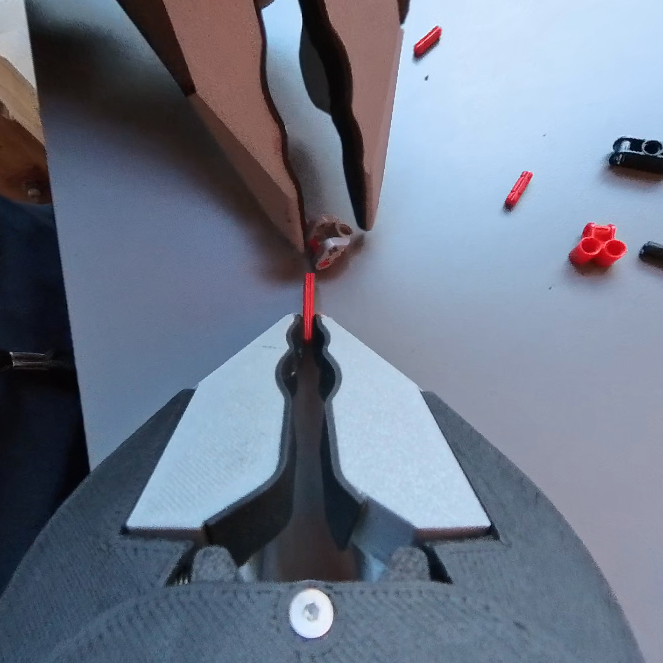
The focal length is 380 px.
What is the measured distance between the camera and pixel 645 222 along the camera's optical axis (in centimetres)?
15.5

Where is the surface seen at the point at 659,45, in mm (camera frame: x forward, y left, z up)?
(179, -138, 120)

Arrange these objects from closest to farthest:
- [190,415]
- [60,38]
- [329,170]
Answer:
[190,415], [329,170], [60,38]

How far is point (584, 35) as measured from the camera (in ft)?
0.606

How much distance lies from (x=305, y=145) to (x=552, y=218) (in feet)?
0.366

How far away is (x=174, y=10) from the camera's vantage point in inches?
4.17

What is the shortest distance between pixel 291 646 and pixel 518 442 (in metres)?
0.116

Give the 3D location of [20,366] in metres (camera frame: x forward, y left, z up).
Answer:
(0.158, 0.139, -0.017)

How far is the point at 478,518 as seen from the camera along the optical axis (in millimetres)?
66

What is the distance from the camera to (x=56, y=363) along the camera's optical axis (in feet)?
0.576

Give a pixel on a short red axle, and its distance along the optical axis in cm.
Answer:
[308,304], 14.8 cm

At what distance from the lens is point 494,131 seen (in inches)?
6.89

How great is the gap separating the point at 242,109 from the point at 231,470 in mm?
108

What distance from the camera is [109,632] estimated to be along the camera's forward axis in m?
0.043

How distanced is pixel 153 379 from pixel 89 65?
0.626 ft

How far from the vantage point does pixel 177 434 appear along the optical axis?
0.259 ft

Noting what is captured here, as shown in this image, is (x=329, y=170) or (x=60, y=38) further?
(x=60, y=38)

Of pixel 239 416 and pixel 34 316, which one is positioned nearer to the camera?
pixel 239 416
